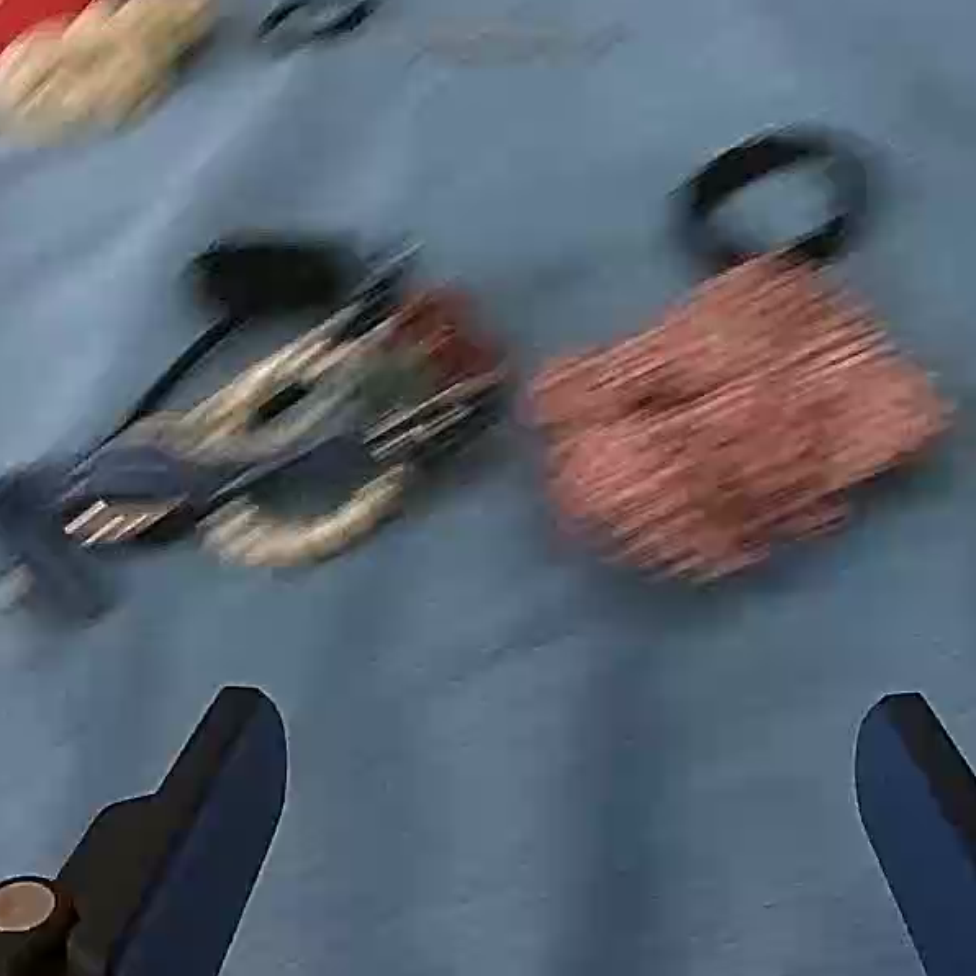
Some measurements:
I'd like the distance from the camera to the thing at (736, 423). Use a full sentence.

The camera sees the thing at (736, 423) at a depth of 21.2 centimeters.

Would the thing at (736, 423) go between two walls 7 centimeters apart? (yes/no)

No

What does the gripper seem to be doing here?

It seems to be moving with its jaws open over some small soft items on a blue cloth, perhaps to pick one up.

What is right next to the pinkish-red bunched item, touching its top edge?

A dark ring-shaped loop.

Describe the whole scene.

A blurry view looks down on a blue cloth-like surface with several small items spread over it. On the right is a pinkish-red bunched item with a dark loop, on the left is a jumble of cream, dark and red pieces, and a cream and red item is cut off at the top left corner. Two dark gripper fingers with blue sides reach in from the bottom, with nothing held between them.

